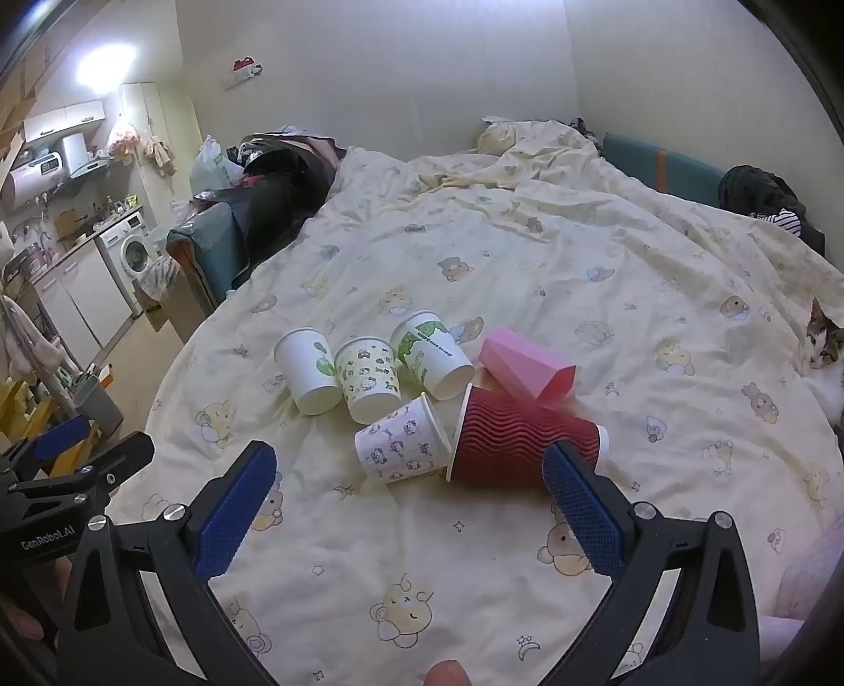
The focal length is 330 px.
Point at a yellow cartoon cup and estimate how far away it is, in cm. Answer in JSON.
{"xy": [364, 363], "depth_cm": 32.8}
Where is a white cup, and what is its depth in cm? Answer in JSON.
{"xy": [303, 353], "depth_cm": 34.9}
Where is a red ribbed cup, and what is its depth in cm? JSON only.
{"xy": [502, 437], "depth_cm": 23.3}
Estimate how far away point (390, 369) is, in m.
0.334
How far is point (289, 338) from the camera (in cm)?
35.9
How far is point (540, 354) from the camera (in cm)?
30.8
